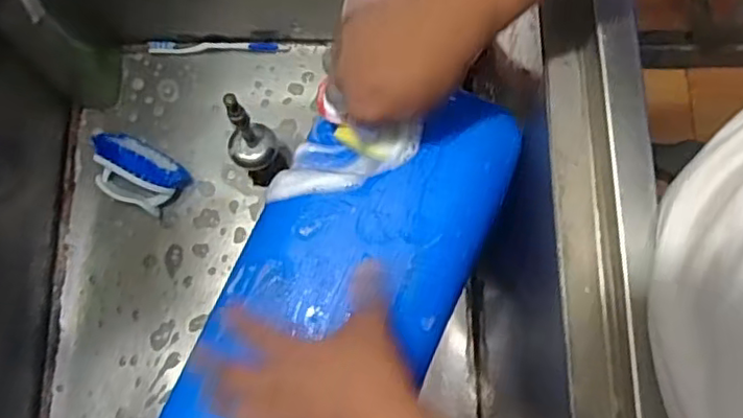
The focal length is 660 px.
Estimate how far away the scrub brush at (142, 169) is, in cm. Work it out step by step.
Edge pixels: (91, 137), (183, 188)
Actual span parallel to the image plane ≈ 13.2 cm
Span in pixels = √((183 − 91)² + (188 − 137)²) = 105 px
Distance from the camera = focal length × actual span / span in pixels = 660 × 13.2 / 105 = 83.0 cm
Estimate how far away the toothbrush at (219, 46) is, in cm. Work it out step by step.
Edge pixels: (147, 48), (289, 48)
Actual span parallel to the image plane ≈ 19.0 cm
Span in pixels = 289 − 147 = 142 px
Distance from the camera = focal length × actual span / span in pixels = 660 × 19.0 / 142 = 88.3 cm
